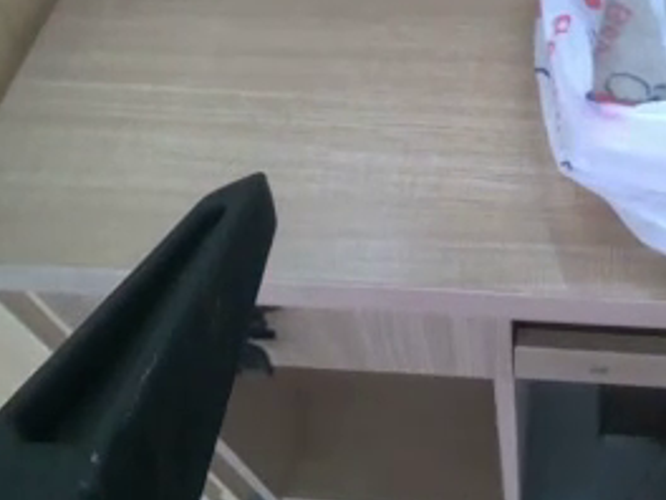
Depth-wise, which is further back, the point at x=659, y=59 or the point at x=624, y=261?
point at x=659, y=59

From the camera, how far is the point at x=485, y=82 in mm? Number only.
508

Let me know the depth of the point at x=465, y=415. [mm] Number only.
1001

